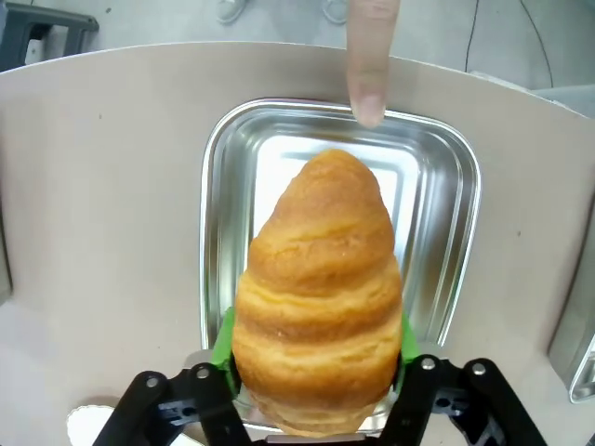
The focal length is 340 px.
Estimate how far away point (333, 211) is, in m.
0.096
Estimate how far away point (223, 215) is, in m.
0.162
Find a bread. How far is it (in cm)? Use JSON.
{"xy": [317, 329], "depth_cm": 9.2}
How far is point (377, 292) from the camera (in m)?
0.097
